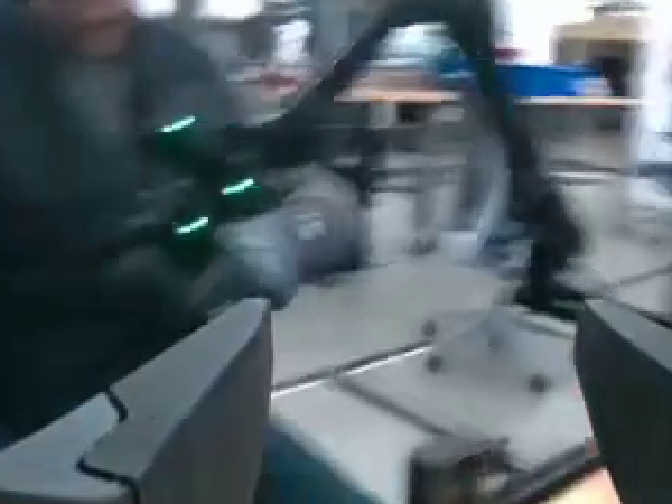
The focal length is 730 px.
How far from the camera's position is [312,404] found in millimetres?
2530

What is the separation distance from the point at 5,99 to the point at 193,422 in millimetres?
797

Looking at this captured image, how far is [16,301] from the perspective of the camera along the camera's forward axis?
0.812 meters

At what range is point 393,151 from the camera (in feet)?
15.751

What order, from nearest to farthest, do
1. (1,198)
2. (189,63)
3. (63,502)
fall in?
(63,502), (1,198), (189,63)

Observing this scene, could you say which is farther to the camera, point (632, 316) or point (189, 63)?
point (189, 63)

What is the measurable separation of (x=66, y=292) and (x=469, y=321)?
2.407m

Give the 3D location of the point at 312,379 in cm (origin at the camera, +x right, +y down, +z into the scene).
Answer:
(-8.3, 46.4, 270.9)

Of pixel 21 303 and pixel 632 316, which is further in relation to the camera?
pixel 21 303

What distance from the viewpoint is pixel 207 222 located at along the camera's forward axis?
760mm

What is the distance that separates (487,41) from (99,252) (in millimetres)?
488

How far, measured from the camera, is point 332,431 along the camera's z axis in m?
2.342

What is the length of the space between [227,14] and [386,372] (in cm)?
226.1

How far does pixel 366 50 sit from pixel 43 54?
0.350 m

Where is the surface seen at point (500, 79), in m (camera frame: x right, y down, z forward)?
(0.189, -0.198, 0.817)

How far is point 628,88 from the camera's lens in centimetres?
513.4

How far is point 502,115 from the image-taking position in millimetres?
837

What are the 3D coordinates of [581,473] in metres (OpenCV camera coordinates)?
(0.180, 0.162, 0.535)

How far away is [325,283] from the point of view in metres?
3.886

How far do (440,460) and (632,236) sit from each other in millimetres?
5015

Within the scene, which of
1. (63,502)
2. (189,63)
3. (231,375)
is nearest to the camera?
(63,502)

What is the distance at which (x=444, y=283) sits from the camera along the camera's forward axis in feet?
12.782
